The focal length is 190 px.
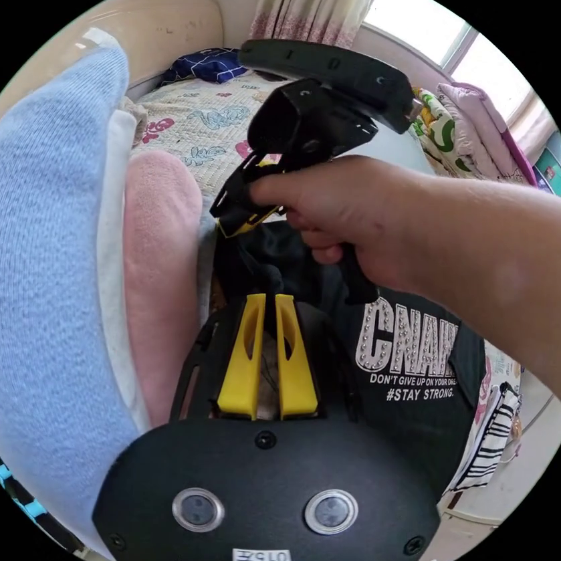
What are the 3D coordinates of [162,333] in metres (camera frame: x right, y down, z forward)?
(-0.090, 0.040, 0.122)

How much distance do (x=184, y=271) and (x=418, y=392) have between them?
1.386 feet

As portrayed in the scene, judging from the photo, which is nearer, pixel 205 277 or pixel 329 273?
pixel 205 277

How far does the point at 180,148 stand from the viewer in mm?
342

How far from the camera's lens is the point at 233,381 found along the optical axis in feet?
0.215

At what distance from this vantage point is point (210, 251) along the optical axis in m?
0.231

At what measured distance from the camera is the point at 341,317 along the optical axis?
0.899ft

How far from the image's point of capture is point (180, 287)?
0.458ft

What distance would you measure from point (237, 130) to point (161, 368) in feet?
1.763

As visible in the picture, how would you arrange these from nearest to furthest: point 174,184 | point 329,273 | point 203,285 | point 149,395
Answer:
point 149,395 < point 174,184 < point 203,285 < point 329,273

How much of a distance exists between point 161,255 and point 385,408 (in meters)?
0.370

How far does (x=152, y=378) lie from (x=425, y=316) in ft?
1.477

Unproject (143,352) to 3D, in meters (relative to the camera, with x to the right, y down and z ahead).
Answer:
(-0.102, 0.052, 0.110)

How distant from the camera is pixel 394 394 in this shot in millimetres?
250

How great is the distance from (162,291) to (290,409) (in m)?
0.123

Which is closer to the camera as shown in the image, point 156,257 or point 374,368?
point 156,257

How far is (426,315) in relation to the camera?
32.0 cm

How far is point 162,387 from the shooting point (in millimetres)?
112

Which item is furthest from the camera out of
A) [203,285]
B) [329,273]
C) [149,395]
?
[329,273]

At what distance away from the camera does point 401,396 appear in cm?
25.1

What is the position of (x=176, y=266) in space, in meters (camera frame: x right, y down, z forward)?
(-0.084, -0.012, 0.138)

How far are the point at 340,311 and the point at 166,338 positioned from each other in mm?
236

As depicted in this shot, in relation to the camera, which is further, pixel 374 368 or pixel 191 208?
pixel 374 368
